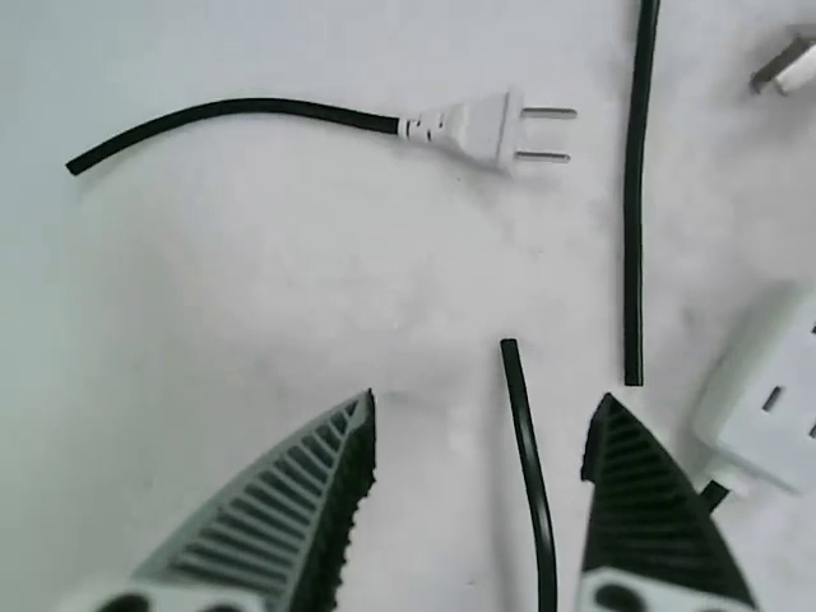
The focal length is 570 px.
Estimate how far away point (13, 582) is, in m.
0.226
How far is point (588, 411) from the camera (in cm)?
17.2
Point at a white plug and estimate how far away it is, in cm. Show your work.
Location: (480, 128)
Opposite edges: (479, 163), (495, 95)
Apparent span = √((495 − 479)² + (163 − 95)²) = 70 px
Real span ≈ 2.0 cm
Depth = focal length × real span ÷ apparent span = 570 × 2.0 ÷ 70 = 16.3 cm
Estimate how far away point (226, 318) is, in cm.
20.5
